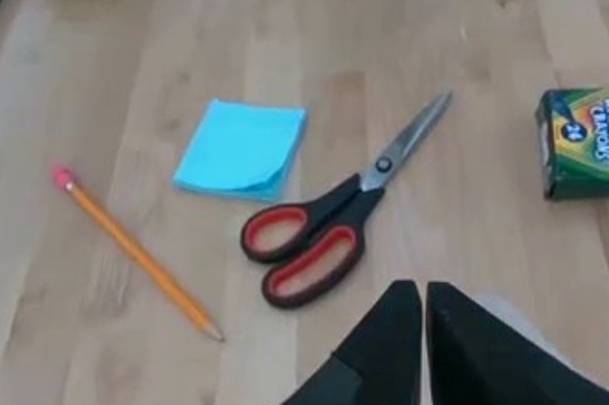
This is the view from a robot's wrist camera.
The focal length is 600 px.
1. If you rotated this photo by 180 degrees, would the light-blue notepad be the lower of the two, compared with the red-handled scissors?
Yes.
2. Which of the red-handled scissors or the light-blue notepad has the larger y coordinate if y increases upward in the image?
The light-blue notepad.
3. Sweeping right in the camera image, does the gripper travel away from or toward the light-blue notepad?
Away from.
